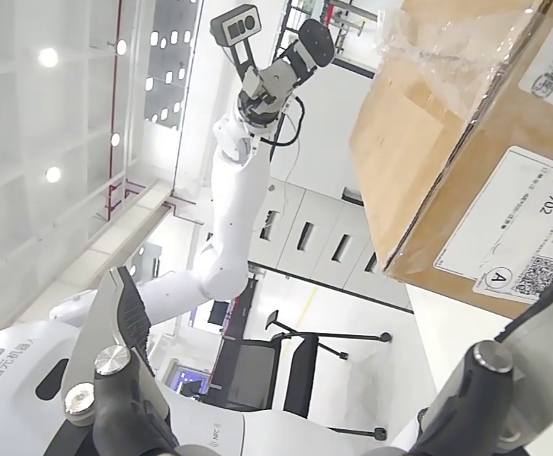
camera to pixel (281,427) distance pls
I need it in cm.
48.9
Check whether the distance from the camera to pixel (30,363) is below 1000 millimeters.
yes
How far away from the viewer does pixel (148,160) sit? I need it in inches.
228.3
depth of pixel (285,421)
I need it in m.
0.504
